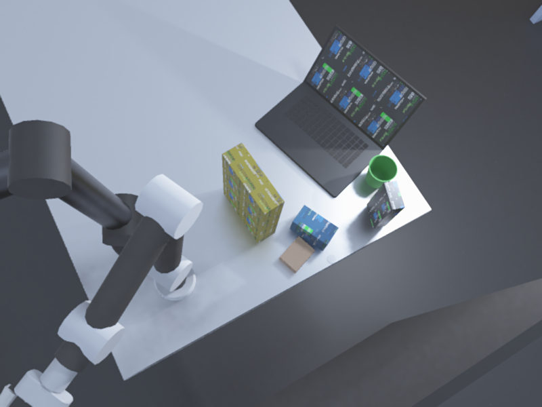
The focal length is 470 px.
Question: farther from camera: pixel (349, 109) or the box at (385, 204)?
Answer: pixel (349, 109)

Question: How do pixel (194, 366) and the laptop at (341, 113) compare, which is closer to the camera?
Answer: the laptop at (341, 113)

Question: Check which of pixel (49, 183) and pixel (259, 105) is farther from the camera.
Answer: pixel (259, 105)

